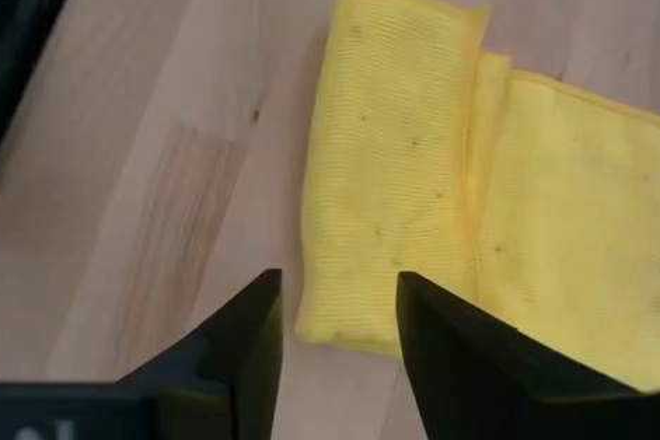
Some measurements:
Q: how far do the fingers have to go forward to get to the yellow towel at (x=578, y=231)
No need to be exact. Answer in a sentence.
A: The gripper's remaining advance to be level with the yellow towel at (x=578, y=231) is 5 inches.
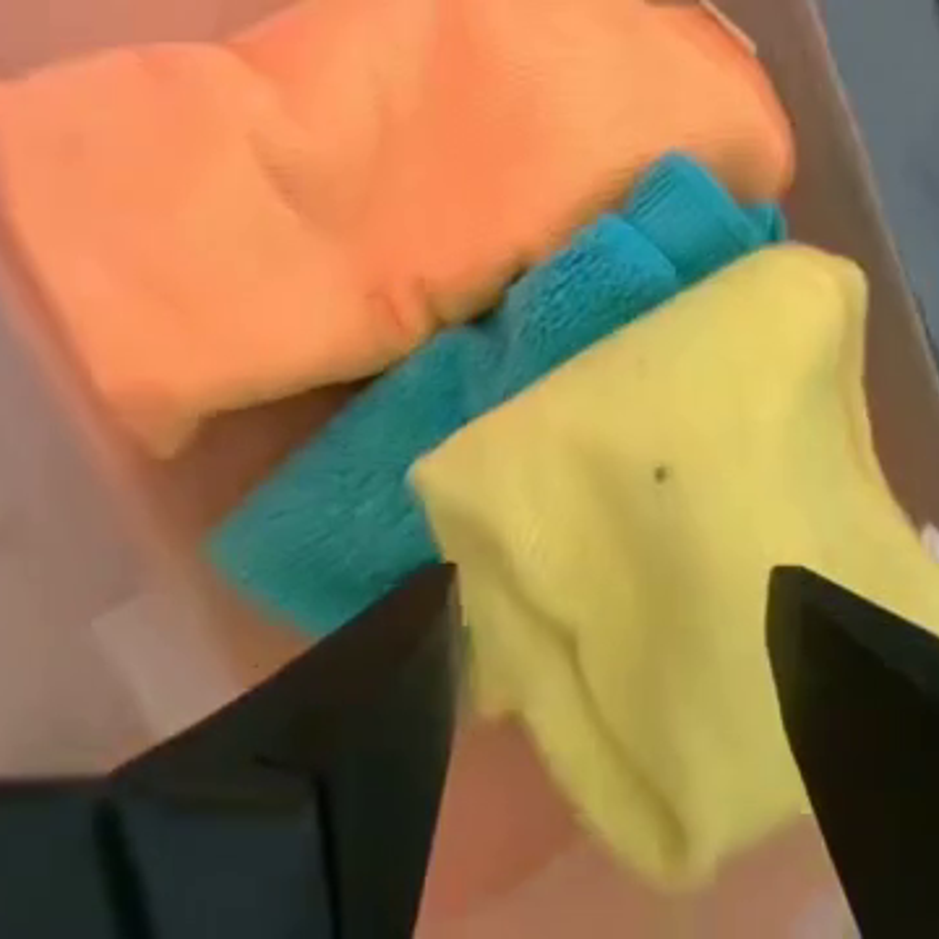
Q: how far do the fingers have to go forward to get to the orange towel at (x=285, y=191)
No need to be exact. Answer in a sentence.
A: The gripper's remaining advance to be level with the orange towel at (x=285, y=191) is 3 inches.
